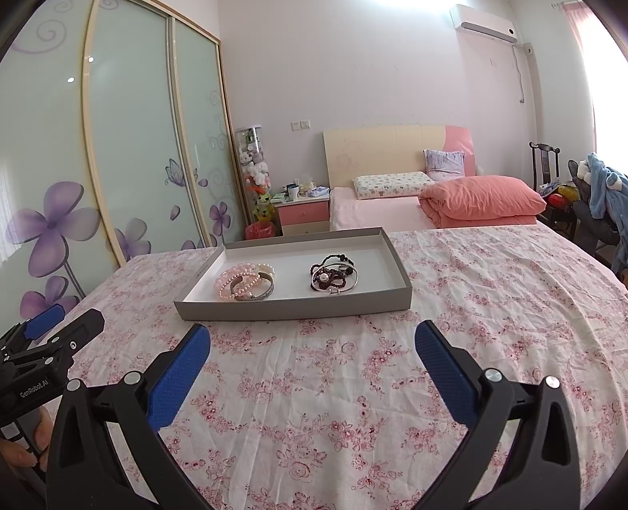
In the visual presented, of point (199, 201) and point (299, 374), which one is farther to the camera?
point (199, 201)

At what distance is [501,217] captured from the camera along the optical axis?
39.34 inches

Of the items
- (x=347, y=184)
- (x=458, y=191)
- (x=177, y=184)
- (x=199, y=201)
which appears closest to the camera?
(x=458, y=191)

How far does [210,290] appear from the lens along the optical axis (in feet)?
1.29

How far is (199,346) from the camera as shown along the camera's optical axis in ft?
0.31

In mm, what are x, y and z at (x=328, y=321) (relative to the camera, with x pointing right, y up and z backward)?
(17, -81, -296)

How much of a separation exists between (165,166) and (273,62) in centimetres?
150.3

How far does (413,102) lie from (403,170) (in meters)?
0.70

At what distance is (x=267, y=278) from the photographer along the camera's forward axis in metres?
0.39

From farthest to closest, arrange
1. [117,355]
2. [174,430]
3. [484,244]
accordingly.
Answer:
1. [484,244]
2. [117,355]
3. [174,430]

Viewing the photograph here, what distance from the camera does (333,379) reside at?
218 mm

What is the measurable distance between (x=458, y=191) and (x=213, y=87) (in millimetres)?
2151

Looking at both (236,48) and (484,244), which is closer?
(484,244)

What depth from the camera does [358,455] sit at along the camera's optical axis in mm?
142

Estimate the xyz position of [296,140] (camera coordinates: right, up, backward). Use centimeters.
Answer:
(-16.2, 107.6, -214.1)

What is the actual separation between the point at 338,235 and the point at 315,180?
6.390 feet

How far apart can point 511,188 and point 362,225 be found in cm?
91.5

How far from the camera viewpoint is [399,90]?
1840 mm

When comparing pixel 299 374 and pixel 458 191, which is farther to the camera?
pixel 458 191

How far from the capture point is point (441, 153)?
1.88 m

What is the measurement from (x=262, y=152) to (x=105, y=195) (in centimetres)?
150.1

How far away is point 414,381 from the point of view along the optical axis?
19.6cm

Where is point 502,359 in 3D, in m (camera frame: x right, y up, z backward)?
(0.193, -0.108, -0.181)
